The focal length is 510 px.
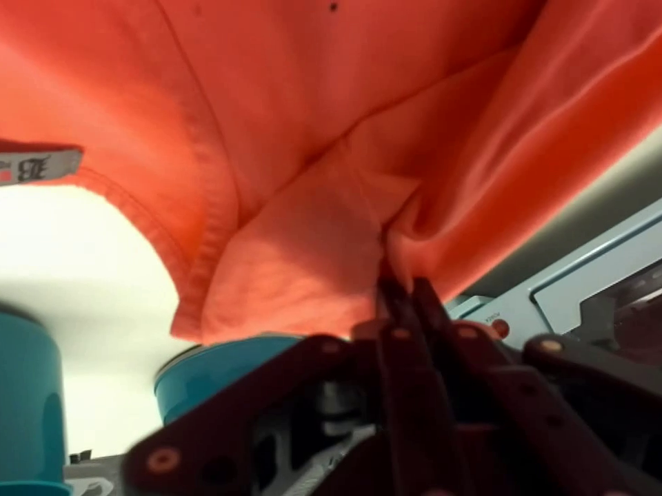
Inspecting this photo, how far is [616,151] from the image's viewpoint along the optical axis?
16.2 cm

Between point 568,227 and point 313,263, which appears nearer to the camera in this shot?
point 313,263

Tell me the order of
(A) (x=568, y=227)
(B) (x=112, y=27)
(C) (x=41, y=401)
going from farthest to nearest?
(A) (x=568, y=227)
(C) (x=41, y=401)
(B) (x=112, y=27)

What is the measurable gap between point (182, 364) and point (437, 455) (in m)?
0.279

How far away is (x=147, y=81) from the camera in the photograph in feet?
0.472

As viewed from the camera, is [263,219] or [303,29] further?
[263,219]

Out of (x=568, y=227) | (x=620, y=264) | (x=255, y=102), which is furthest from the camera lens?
(x=568, y=227)

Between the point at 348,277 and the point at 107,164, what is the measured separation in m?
0.090

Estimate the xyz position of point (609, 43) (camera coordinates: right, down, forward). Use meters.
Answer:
(0.080, -0.059, 0.149)

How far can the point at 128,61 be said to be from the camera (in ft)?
0.456

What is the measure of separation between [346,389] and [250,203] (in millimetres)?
83

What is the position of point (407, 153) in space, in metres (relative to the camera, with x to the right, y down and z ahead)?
(0.026, -0.032, 0.172)

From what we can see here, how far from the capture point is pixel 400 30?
15.2 cm

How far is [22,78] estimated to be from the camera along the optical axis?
13.5 cm

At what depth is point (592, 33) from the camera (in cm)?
14.8

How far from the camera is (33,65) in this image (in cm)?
13.1

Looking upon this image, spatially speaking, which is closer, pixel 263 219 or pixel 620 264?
pixel 263 219

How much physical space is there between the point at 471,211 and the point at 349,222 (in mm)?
41

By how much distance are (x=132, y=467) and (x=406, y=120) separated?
0.131 meters

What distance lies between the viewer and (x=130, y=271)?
0.768 ft

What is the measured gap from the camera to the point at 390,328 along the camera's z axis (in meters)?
0.131

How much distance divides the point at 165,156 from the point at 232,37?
0.153 feet

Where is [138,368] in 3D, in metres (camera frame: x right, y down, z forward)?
(-0.130, 0.081, 0.334)
